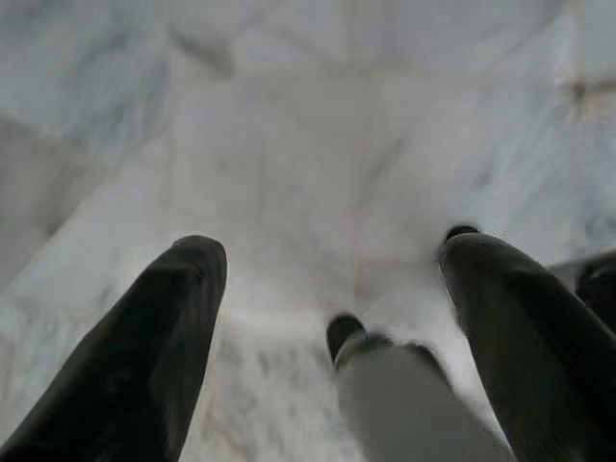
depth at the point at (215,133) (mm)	638
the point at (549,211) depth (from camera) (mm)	642
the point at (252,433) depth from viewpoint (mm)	660
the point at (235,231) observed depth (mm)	647
